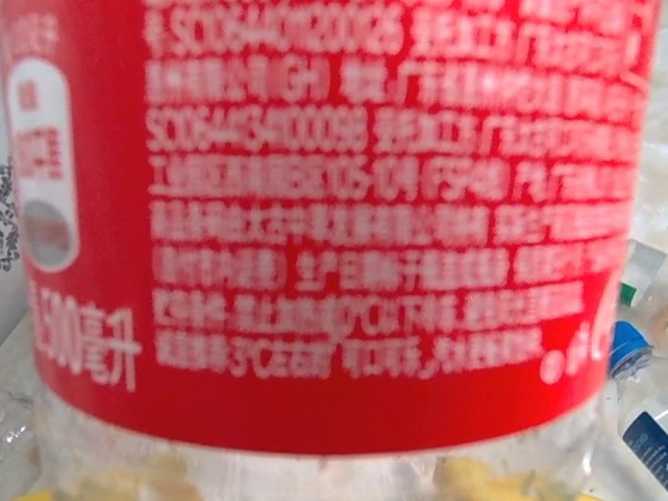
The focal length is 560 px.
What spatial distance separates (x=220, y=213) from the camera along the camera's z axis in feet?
0.163

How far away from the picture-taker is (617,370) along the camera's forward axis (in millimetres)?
328

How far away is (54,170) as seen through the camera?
0.178ft

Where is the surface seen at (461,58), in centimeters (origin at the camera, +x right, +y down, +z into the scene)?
(1.1, -1.7, 5.0)

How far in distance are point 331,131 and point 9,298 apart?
21.22 inches

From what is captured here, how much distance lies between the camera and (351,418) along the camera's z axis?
0.053 m

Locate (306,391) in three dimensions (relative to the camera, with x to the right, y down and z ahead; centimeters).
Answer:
(-0.3, 1.3, 5.2)

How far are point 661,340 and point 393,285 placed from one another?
37.7cm

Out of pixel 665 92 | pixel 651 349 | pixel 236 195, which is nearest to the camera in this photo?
pixel 236 195

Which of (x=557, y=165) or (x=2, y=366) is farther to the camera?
(x=2, y=366)

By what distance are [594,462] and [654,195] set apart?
0.719 feet

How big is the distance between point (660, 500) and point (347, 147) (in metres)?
0.347

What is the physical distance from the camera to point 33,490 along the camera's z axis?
1.267 ft

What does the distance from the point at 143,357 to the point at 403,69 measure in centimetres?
3.6

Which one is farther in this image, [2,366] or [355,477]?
[2,366]

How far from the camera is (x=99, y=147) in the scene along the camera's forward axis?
51 mm

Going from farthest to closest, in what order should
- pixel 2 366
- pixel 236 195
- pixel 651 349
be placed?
pixel 2 366 > pixel 651 349 > pixel 236 195

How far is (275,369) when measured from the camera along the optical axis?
51mm

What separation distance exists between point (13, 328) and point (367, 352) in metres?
0.547

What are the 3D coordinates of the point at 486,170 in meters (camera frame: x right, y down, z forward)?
(0.014, -0.007, 0.052)

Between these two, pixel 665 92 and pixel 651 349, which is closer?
pixel 651 349

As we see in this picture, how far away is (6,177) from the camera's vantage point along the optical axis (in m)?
0.476

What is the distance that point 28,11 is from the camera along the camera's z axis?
54mm
